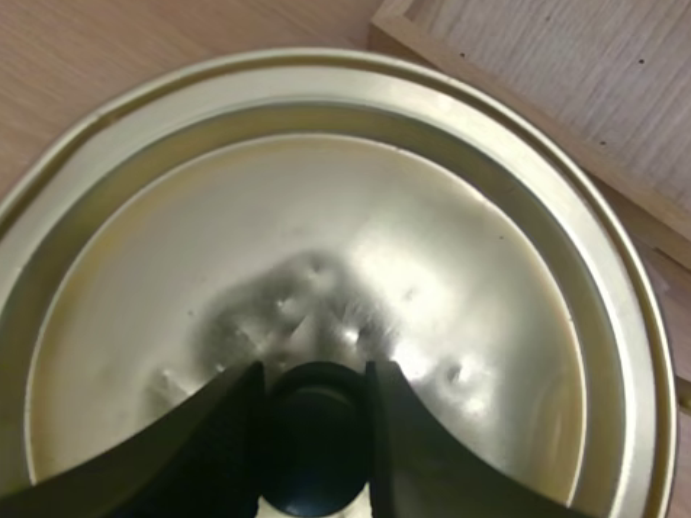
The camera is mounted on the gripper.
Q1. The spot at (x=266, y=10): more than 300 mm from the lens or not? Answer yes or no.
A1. no

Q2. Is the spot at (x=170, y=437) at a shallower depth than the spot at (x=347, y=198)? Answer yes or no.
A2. yes

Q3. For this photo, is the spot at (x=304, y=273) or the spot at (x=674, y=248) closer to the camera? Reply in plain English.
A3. The spot at (x=304, y=273) is closer.

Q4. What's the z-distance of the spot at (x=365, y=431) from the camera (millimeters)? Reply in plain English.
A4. Looks like 116 mm.

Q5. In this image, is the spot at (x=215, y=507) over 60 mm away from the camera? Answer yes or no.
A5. yes

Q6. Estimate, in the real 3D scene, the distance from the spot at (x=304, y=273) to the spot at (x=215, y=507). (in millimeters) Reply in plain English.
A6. roughly 58 mm

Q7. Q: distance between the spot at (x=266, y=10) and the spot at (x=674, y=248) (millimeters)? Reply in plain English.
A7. Best guess: 171 mm.

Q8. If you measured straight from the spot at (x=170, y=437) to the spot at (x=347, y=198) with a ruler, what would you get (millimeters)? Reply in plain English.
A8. Straight line: 71 mm.

